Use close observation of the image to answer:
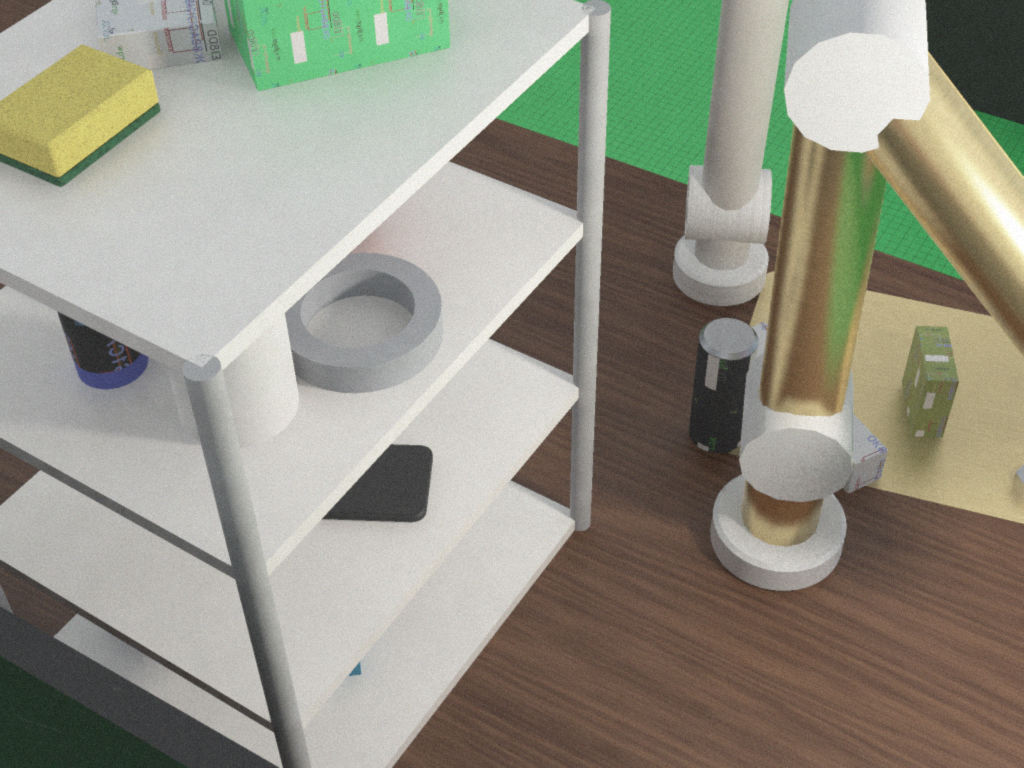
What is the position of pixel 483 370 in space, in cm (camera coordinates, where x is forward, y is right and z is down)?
(119.8, -2.4, -1.1)

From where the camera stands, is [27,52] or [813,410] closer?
[27,52]

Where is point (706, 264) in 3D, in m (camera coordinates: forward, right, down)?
(1.509, 0.202, -0.124)

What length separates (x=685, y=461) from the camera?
1372mm

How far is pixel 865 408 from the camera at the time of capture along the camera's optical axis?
141.6cm

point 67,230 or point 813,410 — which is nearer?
point 67,230

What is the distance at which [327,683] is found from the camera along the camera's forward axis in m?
0.992

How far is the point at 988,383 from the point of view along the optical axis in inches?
56.57

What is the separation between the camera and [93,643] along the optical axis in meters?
1.224

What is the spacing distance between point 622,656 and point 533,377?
0.815ft

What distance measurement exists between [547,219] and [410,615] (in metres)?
0.381

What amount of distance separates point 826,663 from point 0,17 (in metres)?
1.385

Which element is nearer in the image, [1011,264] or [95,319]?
[95,319]

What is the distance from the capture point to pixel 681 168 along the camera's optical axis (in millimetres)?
2699

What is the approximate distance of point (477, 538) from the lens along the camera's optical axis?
129.6 cm

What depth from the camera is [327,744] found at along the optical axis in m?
1.154

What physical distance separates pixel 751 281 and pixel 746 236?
0.058m
